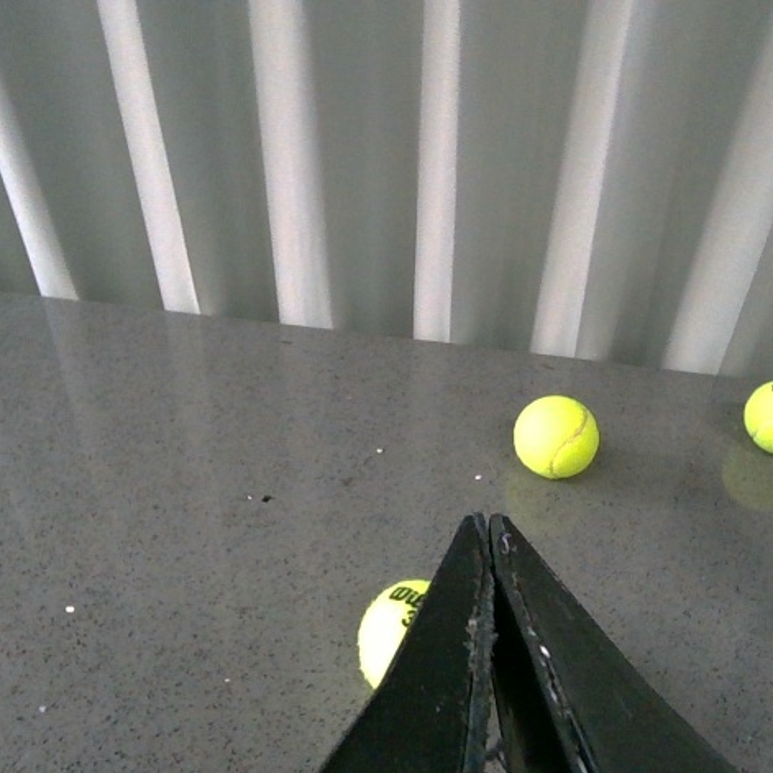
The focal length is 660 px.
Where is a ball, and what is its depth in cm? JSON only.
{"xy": [557, 430], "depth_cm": 50.7}
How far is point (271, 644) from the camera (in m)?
0.40
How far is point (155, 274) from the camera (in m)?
0.77
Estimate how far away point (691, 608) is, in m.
0.43
